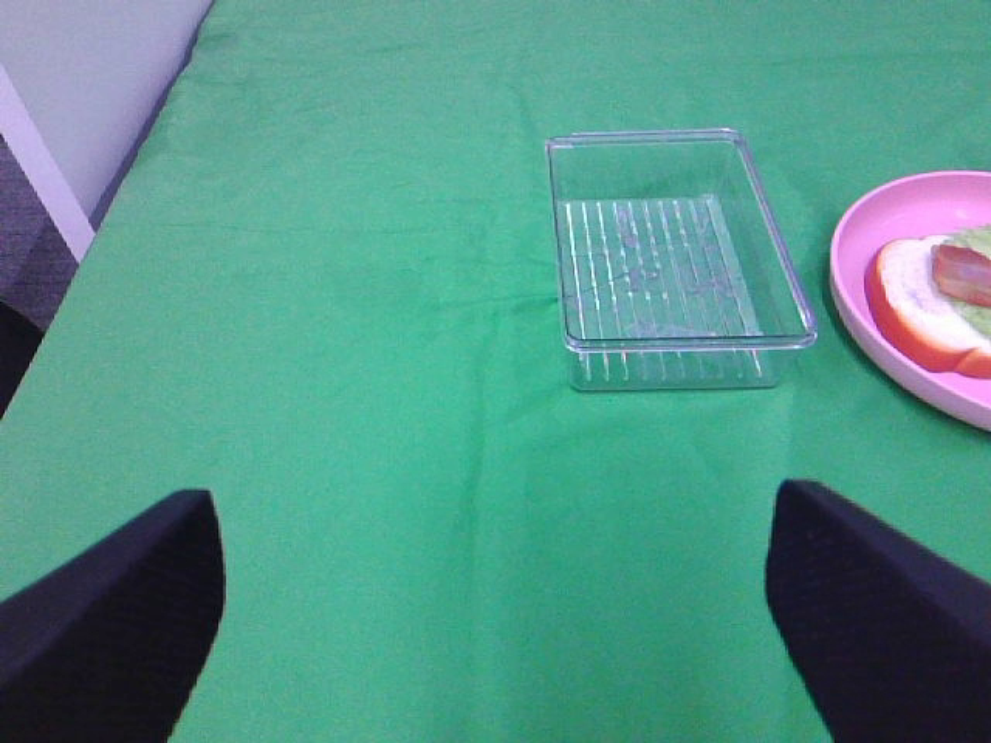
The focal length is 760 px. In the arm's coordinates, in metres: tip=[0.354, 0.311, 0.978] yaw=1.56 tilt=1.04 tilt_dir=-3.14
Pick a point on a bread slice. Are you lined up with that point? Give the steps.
Bread slice: pixel (917, 318)
Spot straight below the gripper: below the image
Error right in the image ≈ 0.245 m
Error up in the image ≈ 0.235 m
Image right, in the arm's axes = (cos(yaw), sin(yaw)) = (cos(1.56), sin(1.56)) = (0.011, 1.000)
Image up, in the arm's axes = (-sin(yaw), cos(yaw)) = (-1.000, 0.011)
Move = error right * image right + error up * image up = 0.245 * (0.011, 1.000) + 0.235 * (-1.000, 0.011) = (-0.232, 0.248) m
Goal = tip + move = (0.354, 0.311) + (-0.232, 0.248) = (0.122, 0.559) m
Distance to move = sqrt((-0.232)^2 + 0.248^2) = 0.340 m
Lined up (within 0.02 m)? 0.340 >= 0.02, so no
